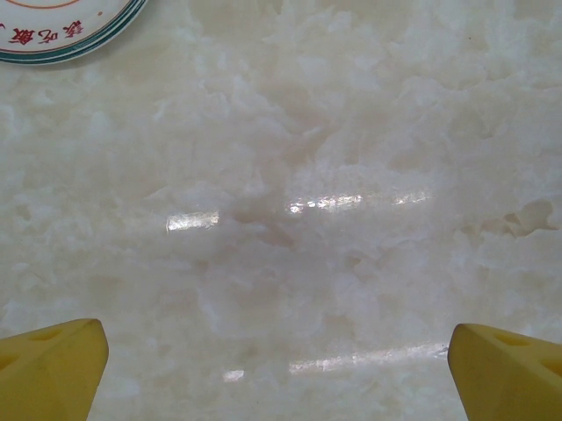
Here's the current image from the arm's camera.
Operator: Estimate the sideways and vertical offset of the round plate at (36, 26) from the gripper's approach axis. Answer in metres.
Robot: Left 0.172 m, up 0.085 m.
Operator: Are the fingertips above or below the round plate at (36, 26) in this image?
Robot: Below.
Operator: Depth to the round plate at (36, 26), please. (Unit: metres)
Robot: 0.243 m.
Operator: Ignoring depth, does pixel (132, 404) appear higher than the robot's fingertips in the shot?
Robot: No.
